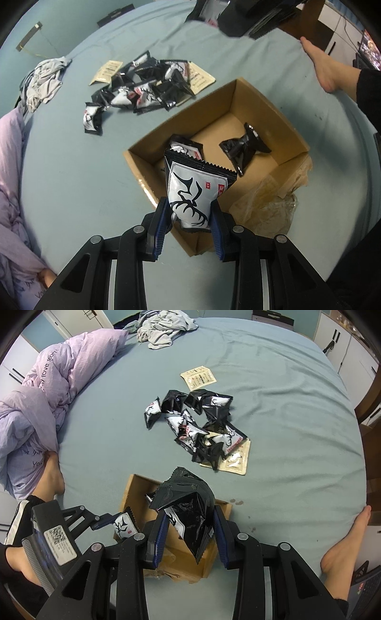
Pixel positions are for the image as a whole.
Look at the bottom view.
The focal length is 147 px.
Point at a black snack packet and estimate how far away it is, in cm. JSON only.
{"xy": [188, 512], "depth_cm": 9.8}
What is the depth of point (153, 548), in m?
0.068
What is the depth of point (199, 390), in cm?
31.4
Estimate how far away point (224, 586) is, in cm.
23.5
